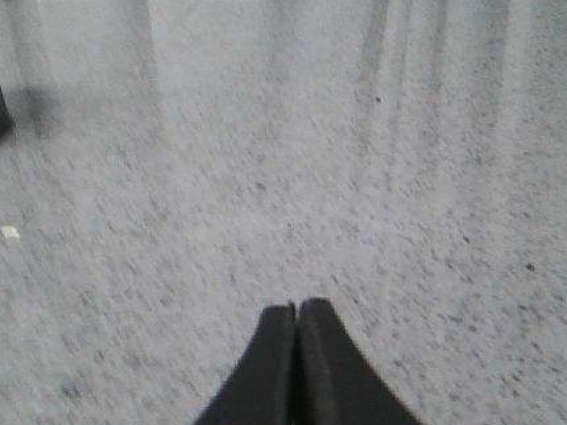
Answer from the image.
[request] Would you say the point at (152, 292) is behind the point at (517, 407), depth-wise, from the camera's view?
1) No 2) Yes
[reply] 2
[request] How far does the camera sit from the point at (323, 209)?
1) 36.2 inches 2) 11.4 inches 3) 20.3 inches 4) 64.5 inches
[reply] 2
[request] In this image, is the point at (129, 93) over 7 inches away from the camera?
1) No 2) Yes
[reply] 2
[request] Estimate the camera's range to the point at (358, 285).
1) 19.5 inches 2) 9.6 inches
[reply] 2
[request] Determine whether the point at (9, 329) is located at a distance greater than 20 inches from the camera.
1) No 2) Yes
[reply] 1
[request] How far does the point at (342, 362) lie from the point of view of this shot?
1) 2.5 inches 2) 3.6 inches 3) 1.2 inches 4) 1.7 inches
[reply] 2
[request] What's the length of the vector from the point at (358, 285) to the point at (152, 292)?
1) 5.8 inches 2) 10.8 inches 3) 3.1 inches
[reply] 3
